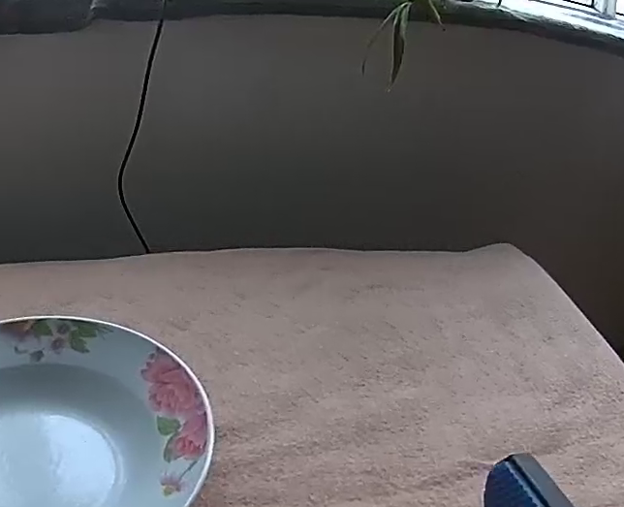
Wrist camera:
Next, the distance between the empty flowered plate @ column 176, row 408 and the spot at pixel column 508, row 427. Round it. 0.18 m
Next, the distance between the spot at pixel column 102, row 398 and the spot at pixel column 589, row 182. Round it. 0.60 m
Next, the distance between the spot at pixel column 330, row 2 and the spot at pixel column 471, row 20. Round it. 0.14 m
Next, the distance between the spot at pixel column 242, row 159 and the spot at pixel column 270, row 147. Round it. 0.03 m
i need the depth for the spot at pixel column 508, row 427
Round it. 0.30 m
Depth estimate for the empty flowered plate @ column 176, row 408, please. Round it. 0.26 m
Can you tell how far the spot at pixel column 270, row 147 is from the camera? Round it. 0.55 m
